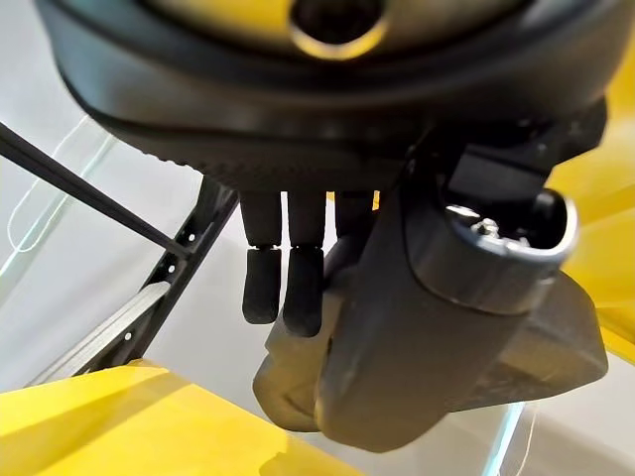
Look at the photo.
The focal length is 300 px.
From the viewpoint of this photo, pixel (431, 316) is 7.5 centimetres away.
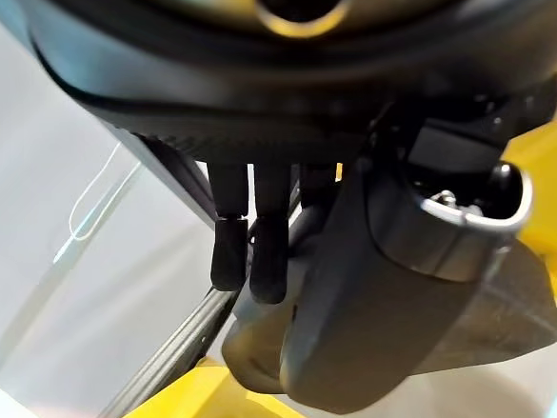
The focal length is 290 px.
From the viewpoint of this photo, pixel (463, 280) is 6.9 centimetres away.
